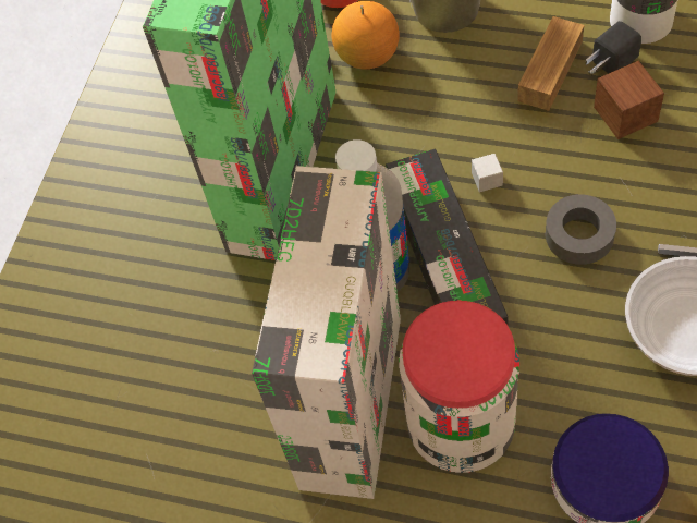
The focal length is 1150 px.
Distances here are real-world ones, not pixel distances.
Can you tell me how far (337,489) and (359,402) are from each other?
0.460 ft

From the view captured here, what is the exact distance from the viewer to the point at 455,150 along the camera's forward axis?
105.3cm

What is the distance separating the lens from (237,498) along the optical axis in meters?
0.905

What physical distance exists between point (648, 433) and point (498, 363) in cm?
15.3

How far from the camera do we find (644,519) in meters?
0.849

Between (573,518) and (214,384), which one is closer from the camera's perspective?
(573,518)

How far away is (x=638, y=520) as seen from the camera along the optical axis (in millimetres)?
842

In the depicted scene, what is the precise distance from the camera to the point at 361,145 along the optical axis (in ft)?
2.813

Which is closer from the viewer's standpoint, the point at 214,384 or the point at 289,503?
the point at 289,503

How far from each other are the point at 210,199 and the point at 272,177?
0.056 m

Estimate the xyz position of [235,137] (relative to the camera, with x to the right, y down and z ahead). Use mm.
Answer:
(-84, -92, 857)

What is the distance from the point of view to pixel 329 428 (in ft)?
2.549

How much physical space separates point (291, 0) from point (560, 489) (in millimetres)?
430

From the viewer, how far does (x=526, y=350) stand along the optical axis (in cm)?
94.4

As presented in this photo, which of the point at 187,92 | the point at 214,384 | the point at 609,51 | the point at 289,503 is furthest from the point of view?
the point at 609,51

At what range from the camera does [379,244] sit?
2.634ft

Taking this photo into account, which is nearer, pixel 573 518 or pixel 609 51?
pixel 573 518

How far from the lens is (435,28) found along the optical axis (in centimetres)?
112.3

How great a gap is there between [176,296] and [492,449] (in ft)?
1.027

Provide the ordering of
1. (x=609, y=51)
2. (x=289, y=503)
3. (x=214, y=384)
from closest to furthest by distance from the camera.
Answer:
(x=289, y=503) → (x=214, y=384) → (x=609, y=51)

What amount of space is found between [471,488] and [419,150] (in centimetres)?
32.5

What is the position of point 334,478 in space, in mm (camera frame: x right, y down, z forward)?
(-10, 164, 865)

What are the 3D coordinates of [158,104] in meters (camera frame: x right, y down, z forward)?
(-0.184, -0.153, 1.115)
